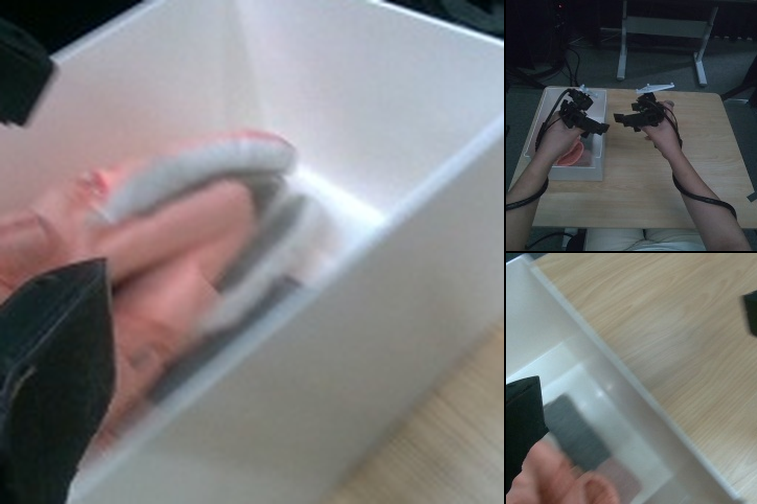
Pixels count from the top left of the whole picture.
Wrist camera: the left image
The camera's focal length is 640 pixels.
estimated depth of the surface at [124, 72] ... 360 millimetres
the white rectangular plastic box at [426, 236] to the surface at [385, 101] straight line ... 124 millimetres
the white rectangular plastic box at [426, 236] depth (from camera) ... 229 millimetres
lens-to-surface at [385, 101] distance ... 329 millimetres
the surface at [429, 391] depth from viewpoint ... 316 millimetres
the surface at [444, 478] camera depth ... 288 millimetres
deeper object, the surface at [285, 358] vs the surface at [288, 86] ... The surface at [288, 86]
the surface at [28, 324] camera range ... 76 millimetres
